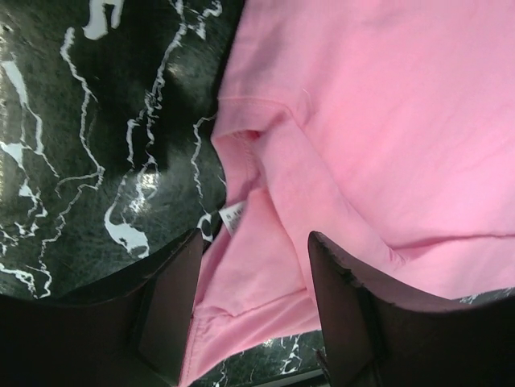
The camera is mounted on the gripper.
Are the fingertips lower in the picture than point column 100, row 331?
nope

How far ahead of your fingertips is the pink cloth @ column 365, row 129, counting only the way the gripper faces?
98 millimetres

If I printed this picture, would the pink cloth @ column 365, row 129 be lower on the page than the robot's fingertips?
nope

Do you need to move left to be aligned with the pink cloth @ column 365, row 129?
nope

